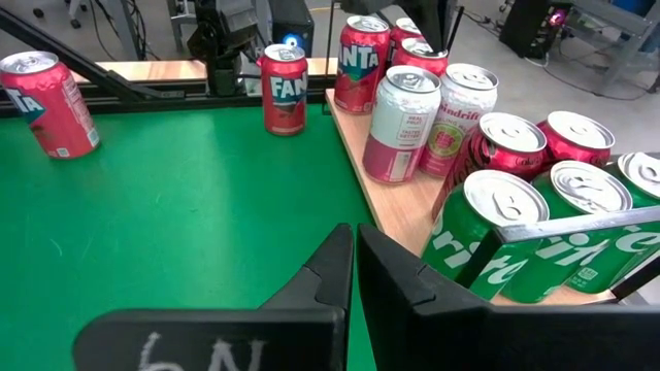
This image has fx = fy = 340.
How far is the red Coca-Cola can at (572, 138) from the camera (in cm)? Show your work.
Physical size ~ 5.8 cm
Endpoints: (547, 140), (613, 137)
Size in pixels = sqrt((613 - 547)**2 + (140 - 137)**2) = 66 px
Distance = focal length * physical size / size in pixels = 340 * 5.8 / 66 = 29.9 cm
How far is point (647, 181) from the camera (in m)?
0.238
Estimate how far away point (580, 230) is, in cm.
18.6
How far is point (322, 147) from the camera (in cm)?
50.1
